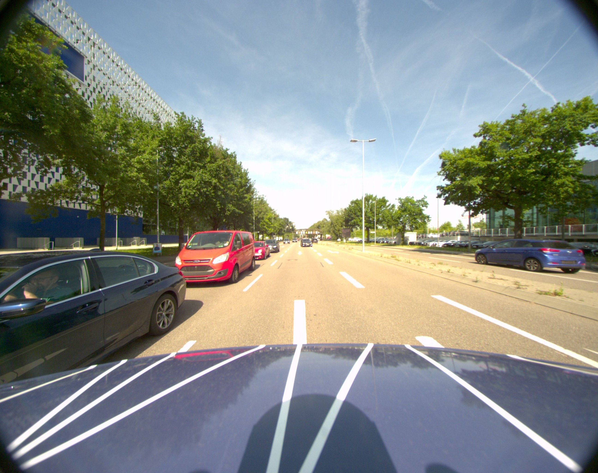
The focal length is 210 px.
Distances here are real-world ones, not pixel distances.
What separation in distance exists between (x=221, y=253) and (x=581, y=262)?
512 inches

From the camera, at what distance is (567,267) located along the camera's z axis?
7.94m

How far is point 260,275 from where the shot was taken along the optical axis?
31.0 ft

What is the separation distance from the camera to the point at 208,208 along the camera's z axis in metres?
24.1

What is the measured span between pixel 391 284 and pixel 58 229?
3562 cm

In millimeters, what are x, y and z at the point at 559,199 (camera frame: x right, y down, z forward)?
(20355, -3064, 16476)

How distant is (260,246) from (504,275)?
14.3m

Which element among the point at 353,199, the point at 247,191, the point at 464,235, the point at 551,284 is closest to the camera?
the point at 551,284

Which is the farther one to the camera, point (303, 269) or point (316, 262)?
point (316, 262)

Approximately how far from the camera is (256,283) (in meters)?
8.01

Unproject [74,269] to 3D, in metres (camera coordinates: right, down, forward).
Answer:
(-2.64, 0.36, 2.45)

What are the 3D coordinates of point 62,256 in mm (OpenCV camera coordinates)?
(-18851, 1375, 16664)

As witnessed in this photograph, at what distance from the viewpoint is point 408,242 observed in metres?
42.6

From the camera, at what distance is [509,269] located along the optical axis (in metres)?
11.0

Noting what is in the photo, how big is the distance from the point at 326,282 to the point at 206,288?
169 inches

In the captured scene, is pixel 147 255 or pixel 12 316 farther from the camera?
pixel 147 255

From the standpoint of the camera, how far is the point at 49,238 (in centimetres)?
2347

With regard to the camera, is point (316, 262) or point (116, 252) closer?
point (316, 262)

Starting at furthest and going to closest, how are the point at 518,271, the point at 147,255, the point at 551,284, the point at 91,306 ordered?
the point at 147,255, the point at 518,271, the point at 551,284, the point at 91,306

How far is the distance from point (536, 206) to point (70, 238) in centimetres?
4957

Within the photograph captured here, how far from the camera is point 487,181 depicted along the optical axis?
16.1 metres

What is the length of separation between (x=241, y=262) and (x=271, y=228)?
6203 centimetres

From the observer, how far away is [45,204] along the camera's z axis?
1432 cm
